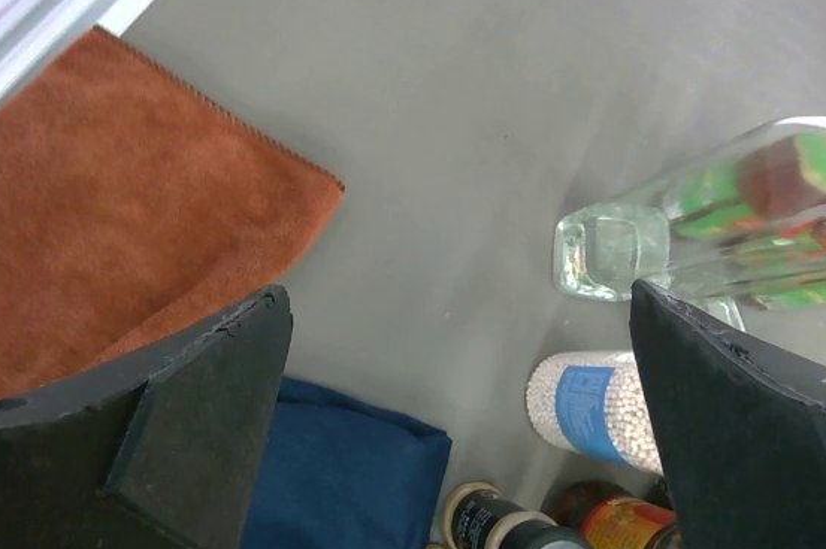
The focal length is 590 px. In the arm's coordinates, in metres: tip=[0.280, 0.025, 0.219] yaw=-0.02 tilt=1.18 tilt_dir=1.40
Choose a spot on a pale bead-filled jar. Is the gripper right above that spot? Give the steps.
Pale bead-filled jar: pixel (589, 408)
Spot straight below the gripper: (340, 348)
Offset right in the picture ≈ 0.115 m
Offset up in the picture ≈ -0.031 m
Picture right, in the arm's axes = (cos(yaw), sin(yaw)) = (cos(-0.02), sin(-0.02)) = (1.000, -0.020)
Picture up, in the arm's axes = (-sin(yaw), cos(yaw)) = (0.020, 1.000)
Move = offset right × picture right + offset up × picture up = 0.115 × (1.000, -0.020) + (-0.031) × (0.020, 1.000) = (0.114, -0.033) m
New position = tip + move = (0.280, 0.025) + (0.114, -0.033) = (0.394, -0.008) m
Distance to move = √(0.114² + (-0.033)²) = 0.119 m
Lined up (within 0.02 m)? 0.119 ≥ 0.02, so no
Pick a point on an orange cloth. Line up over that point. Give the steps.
Orange cloth: pixel (103, 206)
Spot straight below the gripper: (340, 348)
Offset right in the picture ≈ -0.128 m
Offset up in the picture ≈ 0.067 m
Picture right, in the arm's axes = (cos(yaw), sin(yaw)) = (cos(-0.02), sin(-0.02)) = (1.000, -0.020)
Picture up, in the arm's axes = (-sin(yaw), cos(yaw)) = (0.020, 1.000)
Move = offset right × picture right + offset up × picture up = -0.128 × (1.000, -0.020) + 0.067 × (0.020, 1.000) = (-0.127, 0.070) m
New position = tip + move = (0.280, 0.025) + (-0.127, 0.070) = (0.153, 0.095) m
Distance to move = √((-0.127)² + 0.070²) = 0.145 m
Lined up before the move (within 0.02 m)? 0.145 ≥ 0.02, so no
